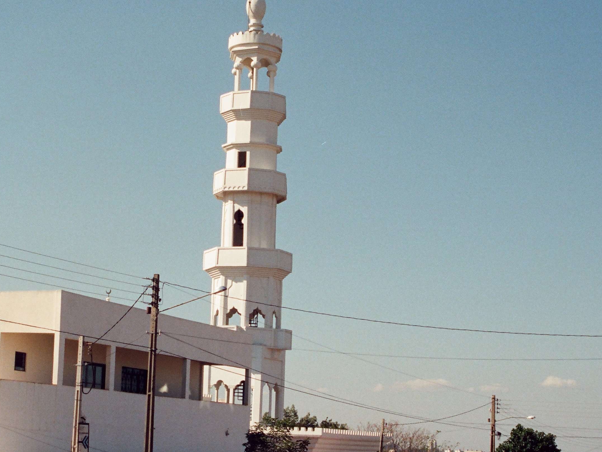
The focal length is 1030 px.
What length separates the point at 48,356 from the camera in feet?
108

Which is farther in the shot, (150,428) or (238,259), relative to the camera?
(238,259)

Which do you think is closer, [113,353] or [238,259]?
[113,353]

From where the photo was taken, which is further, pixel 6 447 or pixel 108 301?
pixel 108 301

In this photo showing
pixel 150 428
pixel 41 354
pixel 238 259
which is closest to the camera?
pixel 150 428

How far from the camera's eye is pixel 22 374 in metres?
31.6

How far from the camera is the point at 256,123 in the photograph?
51.8 metres

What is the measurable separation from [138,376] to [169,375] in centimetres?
177

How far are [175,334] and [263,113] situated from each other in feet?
60.9

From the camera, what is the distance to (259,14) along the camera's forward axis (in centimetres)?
5383

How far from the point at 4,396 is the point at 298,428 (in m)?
26.1

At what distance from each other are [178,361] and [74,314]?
762 cm

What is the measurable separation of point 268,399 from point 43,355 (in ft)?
67.2

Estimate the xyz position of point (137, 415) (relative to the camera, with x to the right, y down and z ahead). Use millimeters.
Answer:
(-5290, 6139, 32951)

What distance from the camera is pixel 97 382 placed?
3361 cm

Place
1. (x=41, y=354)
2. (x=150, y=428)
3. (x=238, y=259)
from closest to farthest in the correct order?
(x=150, y=428) → (x=41, y=354) → (x=238, y=259)

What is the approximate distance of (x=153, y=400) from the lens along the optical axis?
86.0ft

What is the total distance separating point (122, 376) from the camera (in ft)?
116

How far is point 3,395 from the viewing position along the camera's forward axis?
27.3 metres

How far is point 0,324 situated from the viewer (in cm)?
3038

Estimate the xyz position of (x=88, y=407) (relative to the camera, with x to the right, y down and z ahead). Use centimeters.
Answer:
(-640, 547, 3053)

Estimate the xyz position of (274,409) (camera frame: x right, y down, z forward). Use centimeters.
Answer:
(-131, 924, 5160)

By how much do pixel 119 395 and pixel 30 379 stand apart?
9.44ft
